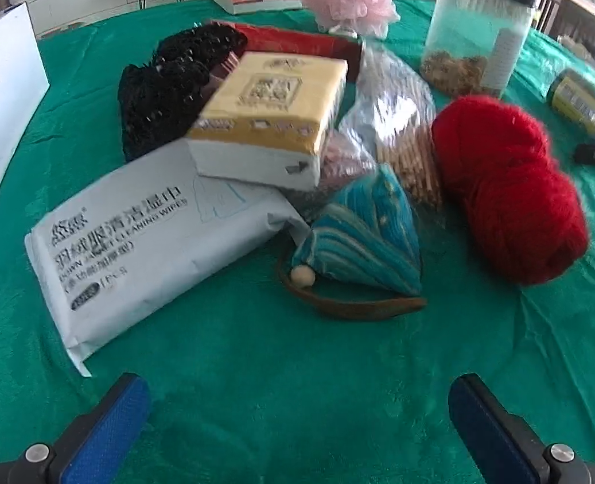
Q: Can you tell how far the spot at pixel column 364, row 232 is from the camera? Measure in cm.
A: 12.7
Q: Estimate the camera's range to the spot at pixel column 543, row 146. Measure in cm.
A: 13.5
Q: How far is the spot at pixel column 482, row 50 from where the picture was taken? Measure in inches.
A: 8.9
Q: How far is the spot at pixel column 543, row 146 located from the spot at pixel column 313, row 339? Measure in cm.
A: 13.9
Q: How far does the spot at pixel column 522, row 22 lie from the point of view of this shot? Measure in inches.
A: 7.7
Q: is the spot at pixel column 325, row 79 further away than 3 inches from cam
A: yes
